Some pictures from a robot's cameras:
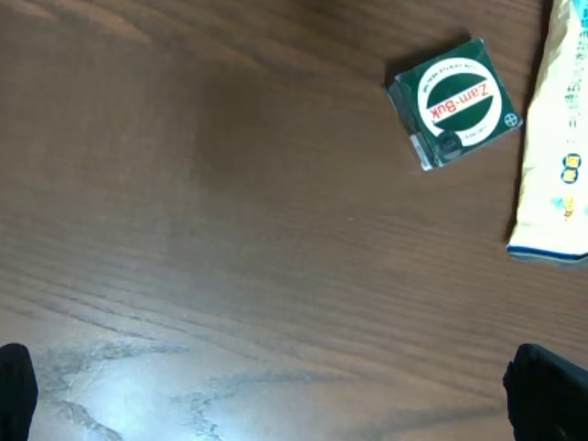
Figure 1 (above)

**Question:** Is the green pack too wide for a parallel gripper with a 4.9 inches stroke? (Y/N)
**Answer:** N

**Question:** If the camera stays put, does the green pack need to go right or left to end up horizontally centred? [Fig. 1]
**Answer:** Left

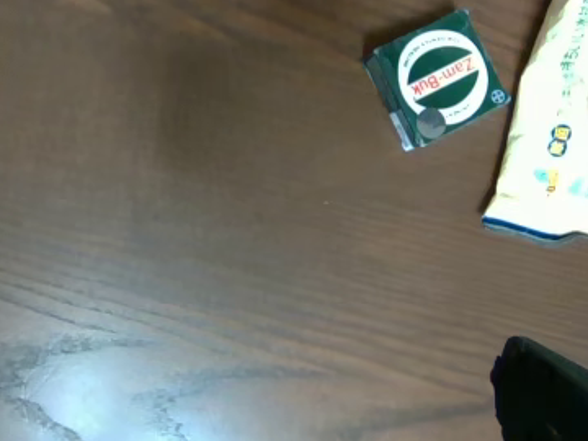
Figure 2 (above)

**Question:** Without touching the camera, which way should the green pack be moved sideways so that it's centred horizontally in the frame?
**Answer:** Left

